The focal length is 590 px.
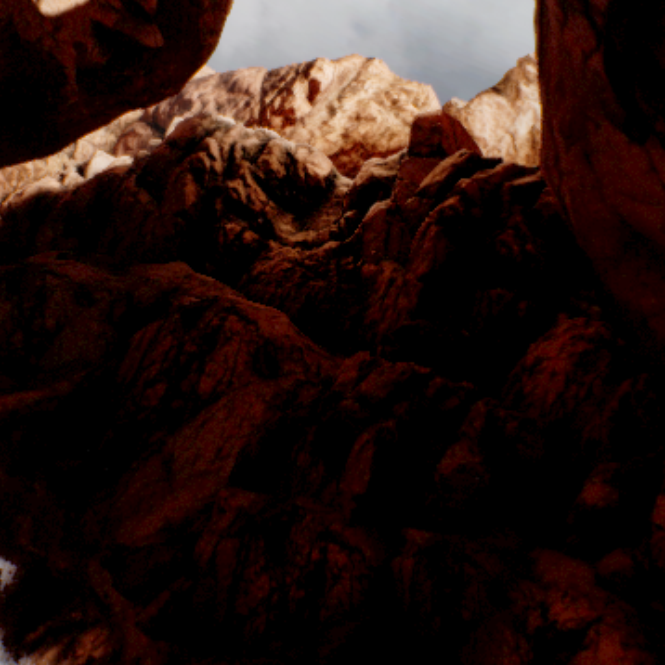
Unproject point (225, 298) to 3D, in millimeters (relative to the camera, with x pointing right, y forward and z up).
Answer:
(-4180, 23007, 1487)

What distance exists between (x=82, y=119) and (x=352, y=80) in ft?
87.9

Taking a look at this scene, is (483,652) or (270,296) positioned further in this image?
(270,296)

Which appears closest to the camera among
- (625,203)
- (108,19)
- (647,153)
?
(647,153)

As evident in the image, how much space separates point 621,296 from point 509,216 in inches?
570

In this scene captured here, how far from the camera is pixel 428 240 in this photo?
2425 cm

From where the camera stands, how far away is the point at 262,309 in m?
23.0

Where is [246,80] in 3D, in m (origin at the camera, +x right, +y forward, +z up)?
(-6.16, 39.80, 17.97)

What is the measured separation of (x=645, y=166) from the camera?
809 centimetres

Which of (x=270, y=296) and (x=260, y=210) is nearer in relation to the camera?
(x=270, y=296)

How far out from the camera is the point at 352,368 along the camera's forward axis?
19.6m

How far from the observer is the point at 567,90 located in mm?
8744

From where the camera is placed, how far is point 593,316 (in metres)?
22.1

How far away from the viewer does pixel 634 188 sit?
873cm

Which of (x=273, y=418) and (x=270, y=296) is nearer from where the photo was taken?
(x=273, y=418)

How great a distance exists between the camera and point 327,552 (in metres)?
13.6

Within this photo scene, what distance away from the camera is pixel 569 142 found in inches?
377

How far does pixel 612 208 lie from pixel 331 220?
25.8m

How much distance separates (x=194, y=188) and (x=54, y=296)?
9.13m

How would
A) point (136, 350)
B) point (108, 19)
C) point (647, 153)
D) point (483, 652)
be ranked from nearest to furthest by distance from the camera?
point (647, 153) → point (483, 652) → point (108, 19) → point (136, 350)

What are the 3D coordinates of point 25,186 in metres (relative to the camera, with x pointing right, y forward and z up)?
(-19.95, 36.98, 9.60)

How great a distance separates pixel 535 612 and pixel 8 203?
1401 inches

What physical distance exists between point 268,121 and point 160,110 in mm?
9114
